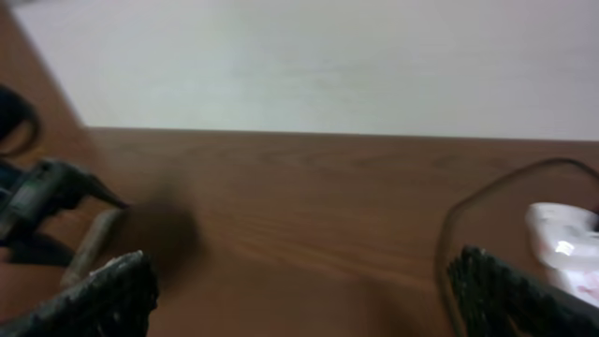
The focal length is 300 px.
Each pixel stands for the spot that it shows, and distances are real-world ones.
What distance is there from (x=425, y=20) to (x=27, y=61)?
1022mm

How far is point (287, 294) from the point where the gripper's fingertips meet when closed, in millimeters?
298

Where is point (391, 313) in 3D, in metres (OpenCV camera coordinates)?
(0.102, 0.157, 0.325)

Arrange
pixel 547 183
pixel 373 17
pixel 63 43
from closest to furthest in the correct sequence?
pixel 547 183 → pixel 373 17 → pixel 63 43

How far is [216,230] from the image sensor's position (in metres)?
0.487

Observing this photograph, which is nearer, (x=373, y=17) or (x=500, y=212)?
(x=500, y=212)

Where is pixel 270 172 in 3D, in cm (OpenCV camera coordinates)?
(-5.1, 1.1, 59.8)

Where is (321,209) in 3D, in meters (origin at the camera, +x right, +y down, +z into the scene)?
(0.039, 0.067, 0.484)

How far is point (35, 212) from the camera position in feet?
1.009

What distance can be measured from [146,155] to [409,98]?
63.8 cm

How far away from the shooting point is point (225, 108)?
0.723 m

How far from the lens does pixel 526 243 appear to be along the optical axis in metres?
0.364

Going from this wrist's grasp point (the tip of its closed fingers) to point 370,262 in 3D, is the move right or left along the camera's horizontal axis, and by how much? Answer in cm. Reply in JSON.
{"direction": "right", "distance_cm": 9.3}

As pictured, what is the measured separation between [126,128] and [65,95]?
20.1 cm

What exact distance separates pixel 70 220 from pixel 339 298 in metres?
0.547

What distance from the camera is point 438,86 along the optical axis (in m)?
0.548

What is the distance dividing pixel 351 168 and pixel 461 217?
0.205 m

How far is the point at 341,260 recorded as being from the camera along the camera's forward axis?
394 millimetres

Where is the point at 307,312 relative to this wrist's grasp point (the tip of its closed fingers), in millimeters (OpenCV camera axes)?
(12, 130, 249)

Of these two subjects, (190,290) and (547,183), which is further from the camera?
(547,183)

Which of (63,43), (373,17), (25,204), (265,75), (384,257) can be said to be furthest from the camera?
(63,43)

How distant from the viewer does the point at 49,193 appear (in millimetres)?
315

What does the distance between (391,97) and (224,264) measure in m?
0.426

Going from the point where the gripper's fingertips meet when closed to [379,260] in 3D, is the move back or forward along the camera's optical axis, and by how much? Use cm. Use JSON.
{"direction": "forward", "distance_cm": 28.8}

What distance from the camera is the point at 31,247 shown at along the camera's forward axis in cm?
33.3

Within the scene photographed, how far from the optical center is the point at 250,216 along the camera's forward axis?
50.1 cm

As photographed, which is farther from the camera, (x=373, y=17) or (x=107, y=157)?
(x=107, y=157)
